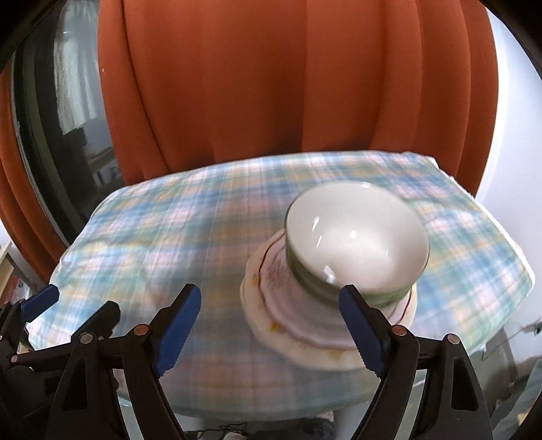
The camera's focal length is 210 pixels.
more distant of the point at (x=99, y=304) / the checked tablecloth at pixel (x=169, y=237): the checked tablecloth at pixel (x=169, y=237)
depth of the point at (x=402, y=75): 380 mm
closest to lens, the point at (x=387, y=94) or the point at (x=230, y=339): the point at (x=230, y=339)
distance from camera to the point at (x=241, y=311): 245 mm
